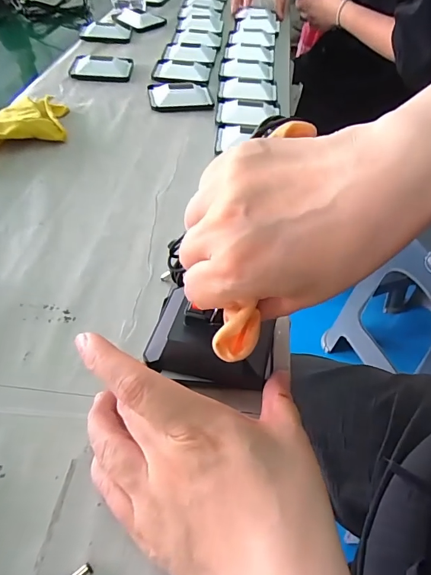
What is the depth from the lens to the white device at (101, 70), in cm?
54.8
